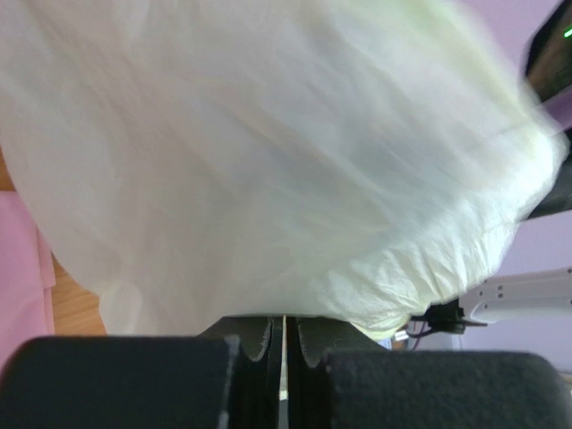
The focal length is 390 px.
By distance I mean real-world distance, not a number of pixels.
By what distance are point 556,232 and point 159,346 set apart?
2.985ft

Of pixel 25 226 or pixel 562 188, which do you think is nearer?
pixel 562 188

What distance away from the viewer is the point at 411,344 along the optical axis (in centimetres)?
70.1

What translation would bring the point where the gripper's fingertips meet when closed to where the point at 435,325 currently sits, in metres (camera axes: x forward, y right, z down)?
(0.446, 0.233, 0.151)

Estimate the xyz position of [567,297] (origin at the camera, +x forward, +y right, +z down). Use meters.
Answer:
(0.433, 0.320, 0.094)

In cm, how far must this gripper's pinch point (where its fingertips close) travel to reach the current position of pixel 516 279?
45.9

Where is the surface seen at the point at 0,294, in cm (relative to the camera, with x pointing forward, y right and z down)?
(24.5, -18.3, 5.1)

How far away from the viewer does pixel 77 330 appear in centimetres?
29.2

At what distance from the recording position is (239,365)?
0.038 meters

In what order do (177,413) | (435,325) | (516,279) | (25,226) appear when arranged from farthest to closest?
1. (435,325)
2. (516,279)
3. (25,226)
4. (177,413)

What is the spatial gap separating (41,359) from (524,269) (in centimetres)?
94.1

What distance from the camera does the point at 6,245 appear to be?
0.248 metres

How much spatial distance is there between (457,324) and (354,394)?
1.996 ft

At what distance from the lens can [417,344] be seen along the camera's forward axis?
2.339 ft

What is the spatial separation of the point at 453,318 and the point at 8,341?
53.6 cm

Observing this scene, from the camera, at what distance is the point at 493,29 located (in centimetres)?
77.5

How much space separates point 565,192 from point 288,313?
157 mm

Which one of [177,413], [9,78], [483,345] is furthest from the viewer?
[483,345]

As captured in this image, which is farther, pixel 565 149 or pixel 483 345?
pixel 483 345

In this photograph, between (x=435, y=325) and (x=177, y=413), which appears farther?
(x=435, y=325)

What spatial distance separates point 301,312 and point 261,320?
1.0cm

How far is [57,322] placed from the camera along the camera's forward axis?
0.926 feet

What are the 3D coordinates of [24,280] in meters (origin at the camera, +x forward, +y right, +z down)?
(0.254, -0.174, 0.044)

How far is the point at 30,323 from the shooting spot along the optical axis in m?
0.259

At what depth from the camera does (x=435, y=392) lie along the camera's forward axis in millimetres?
31

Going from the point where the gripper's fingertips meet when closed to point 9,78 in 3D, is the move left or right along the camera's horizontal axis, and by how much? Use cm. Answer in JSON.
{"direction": "left", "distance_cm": 16.4}

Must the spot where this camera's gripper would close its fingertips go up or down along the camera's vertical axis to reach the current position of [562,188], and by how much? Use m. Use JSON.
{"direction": "up", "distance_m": 0.032}
